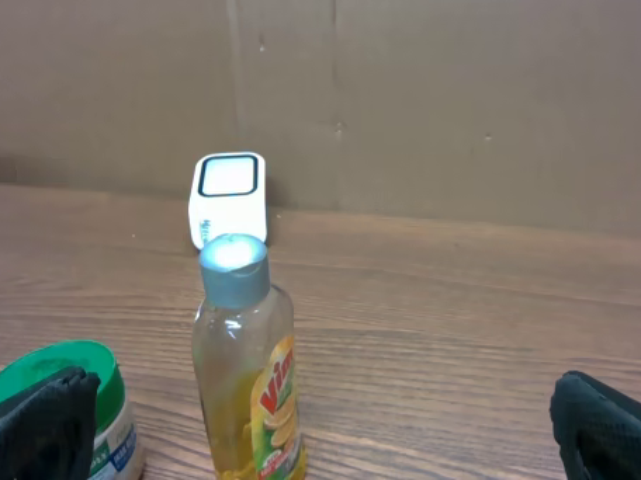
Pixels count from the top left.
Input: Say how far the tool tip is from the bottle at (x=243, y=331).
Output: 12.4 centimeters
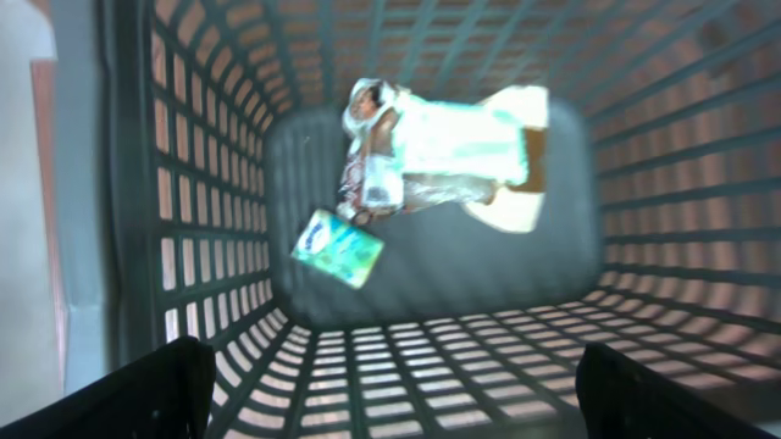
Input: Say how far the tool tip is from the mint packet at (x=337, y=249).
Output: 29.0 centimeters
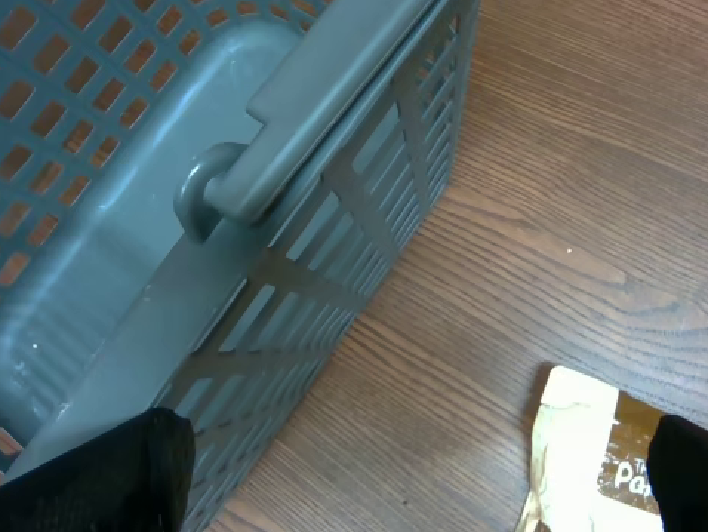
Input: Say how far the tool tip is from the grey basket at (x=108, y=273).
Output: 37.1 centimeters
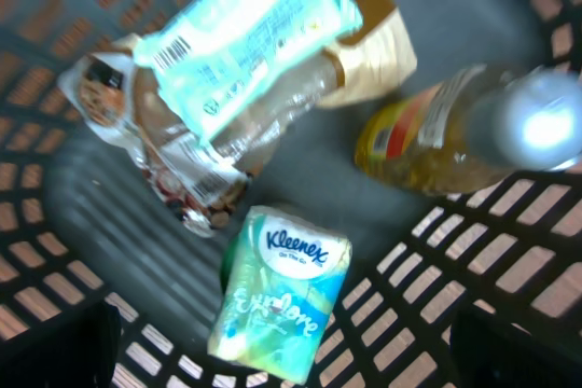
Input: Say how far the tool tip is from the basket at (x=60, y=238).
Output: 22.9 centimeters
